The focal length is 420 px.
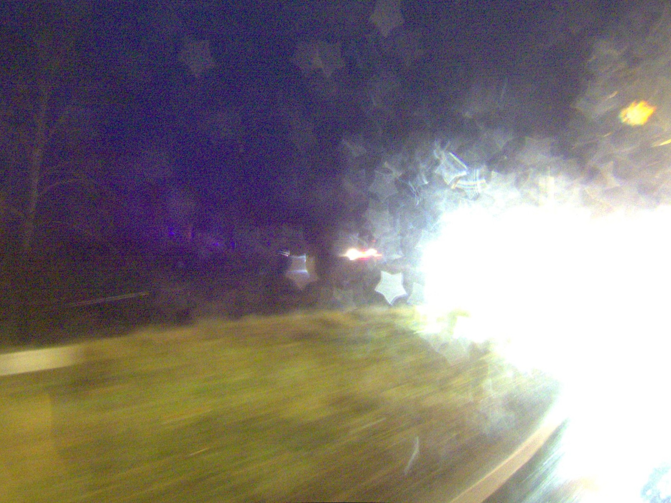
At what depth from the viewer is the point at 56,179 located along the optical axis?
22.5 meters

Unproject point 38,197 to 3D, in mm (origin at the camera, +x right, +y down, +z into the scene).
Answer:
(-14715, -2579, 20916)

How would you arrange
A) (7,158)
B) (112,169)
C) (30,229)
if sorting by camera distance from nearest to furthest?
(30,229) → (7,158) → (112,169)

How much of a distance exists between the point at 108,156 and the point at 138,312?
591 inches

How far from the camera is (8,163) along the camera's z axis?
22.0 metres

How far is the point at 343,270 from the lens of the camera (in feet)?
125

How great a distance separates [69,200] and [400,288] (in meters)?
20.8

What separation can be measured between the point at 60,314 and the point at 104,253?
9.63 meters

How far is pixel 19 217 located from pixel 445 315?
20915 mm

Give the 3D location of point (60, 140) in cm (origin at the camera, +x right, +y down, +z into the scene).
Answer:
(-1498, -585, 2292)

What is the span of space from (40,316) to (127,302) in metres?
19.0

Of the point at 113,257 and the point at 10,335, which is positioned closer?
the point at 10,335

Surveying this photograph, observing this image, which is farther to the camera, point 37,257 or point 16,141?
point 16,141

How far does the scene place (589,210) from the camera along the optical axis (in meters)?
63.8

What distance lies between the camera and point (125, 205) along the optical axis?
84.9ft

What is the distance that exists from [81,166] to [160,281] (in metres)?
41.9

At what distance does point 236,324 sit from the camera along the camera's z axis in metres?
30.5

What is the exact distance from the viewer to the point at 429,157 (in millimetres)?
2405

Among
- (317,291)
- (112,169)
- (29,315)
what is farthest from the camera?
(317,291)

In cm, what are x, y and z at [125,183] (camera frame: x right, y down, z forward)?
(-1285, -398, 2567)

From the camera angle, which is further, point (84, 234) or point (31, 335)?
point (84, 234)

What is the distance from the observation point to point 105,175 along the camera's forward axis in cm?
2495

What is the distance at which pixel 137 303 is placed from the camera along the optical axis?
36.8 m
